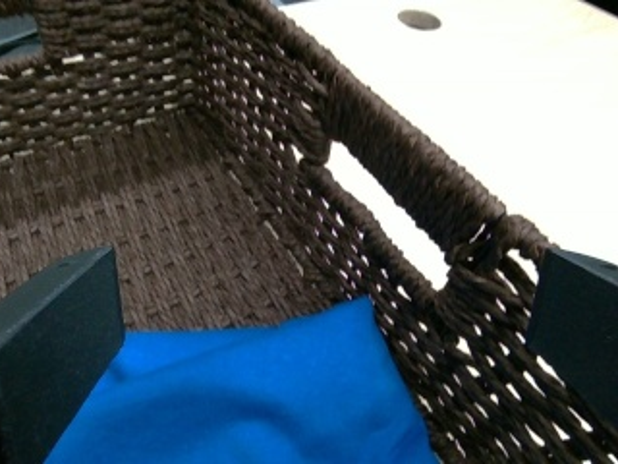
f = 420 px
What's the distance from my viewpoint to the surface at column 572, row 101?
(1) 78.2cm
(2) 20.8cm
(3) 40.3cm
3
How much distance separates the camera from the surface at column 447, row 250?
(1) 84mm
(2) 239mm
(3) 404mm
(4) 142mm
4
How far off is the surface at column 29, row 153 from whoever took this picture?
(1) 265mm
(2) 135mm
1
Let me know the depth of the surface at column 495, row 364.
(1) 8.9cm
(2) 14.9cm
2
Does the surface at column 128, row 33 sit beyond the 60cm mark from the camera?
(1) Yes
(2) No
2
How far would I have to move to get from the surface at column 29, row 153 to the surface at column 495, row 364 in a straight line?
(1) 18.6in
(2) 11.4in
2
